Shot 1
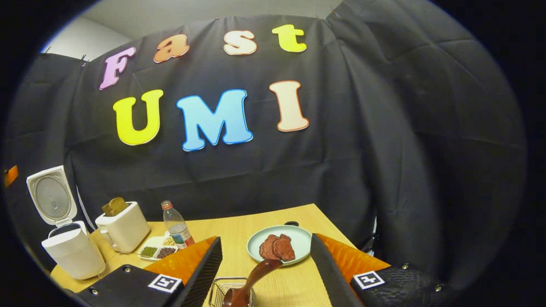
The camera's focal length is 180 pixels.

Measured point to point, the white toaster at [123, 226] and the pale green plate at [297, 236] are 25 inches apart.
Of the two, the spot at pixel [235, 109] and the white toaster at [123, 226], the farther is the spot at pixel [235, 109].
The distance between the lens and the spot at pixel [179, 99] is 32 inches.
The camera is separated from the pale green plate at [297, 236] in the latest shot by 20 inches.
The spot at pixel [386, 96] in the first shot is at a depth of 27 inches.
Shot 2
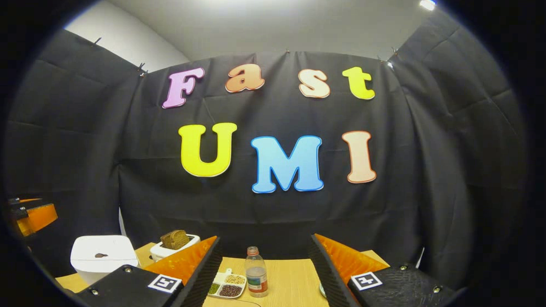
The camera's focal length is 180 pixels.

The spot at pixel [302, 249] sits 32 inches from the camera.
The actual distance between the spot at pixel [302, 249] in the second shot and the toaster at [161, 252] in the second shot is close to 28 inches.
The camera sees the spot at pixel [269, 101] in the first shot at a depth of 35 inches.
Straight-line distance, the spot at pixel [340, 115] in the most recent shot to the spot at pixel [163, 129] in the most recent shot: 43 inches.
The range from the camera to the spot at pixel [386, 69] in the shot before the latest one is 24 inches.
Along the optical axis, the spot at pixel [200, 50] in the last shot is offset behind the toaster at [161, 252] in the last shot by 78 inches.
